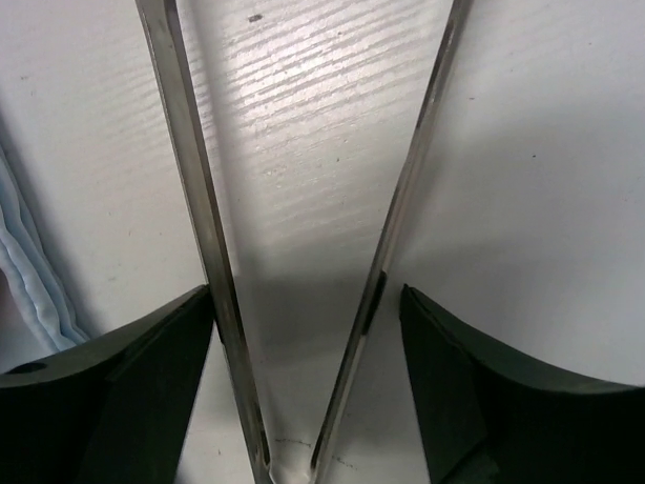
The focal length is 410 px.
The spot at pixel [221, 313] is how far from the camera? Depth: 15.2 cm.
camera to the spot at pixel [390, 361] distance pls Close to 15.6 cm.
please estimate depth for the spot at pixel [365, 26] The depth is 12.8 cm.
Please tell me the depth of the spot at pixel [423, 184] as seen from the camera. 13.8 cm, roughly.
How much distance lies between the spot at pixel [232, 35] and the spot at pixel [190, 462], point to point? About 17.4 cm apart.
Find the distance between the spot at pixel [191, 173] and the camera. The camera is 14.5 cm from the spot at pixel [191, 173].
Which has the larger distance to the camera, the spot at pixel [190, 462] or the spot at pixel [232, 35]? The spot at pixel [190, 462], I'd say.
